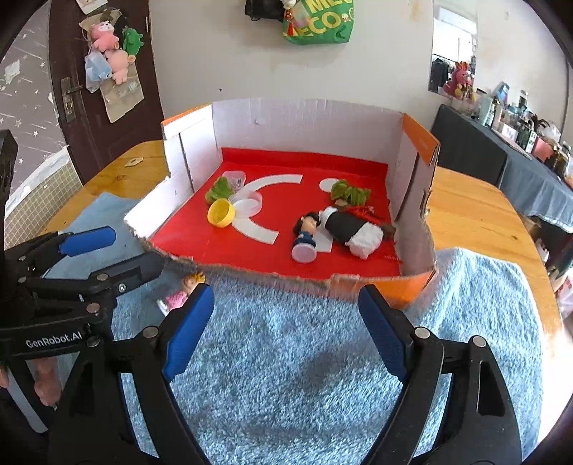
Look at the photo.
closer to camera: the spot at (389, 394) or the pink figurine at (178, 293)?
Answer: The spot at (389, 394)
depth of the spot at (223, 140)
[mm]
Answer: 322 millimetres
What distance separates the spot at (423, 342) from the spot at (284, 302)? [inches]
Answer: 4.9 inches
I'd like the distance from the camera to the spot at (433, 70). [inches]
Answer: 29.7 inches
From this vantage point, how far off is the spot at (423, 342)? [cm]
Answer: 6.1 centimetres
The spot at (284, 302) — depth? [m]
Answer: 0.173 metres
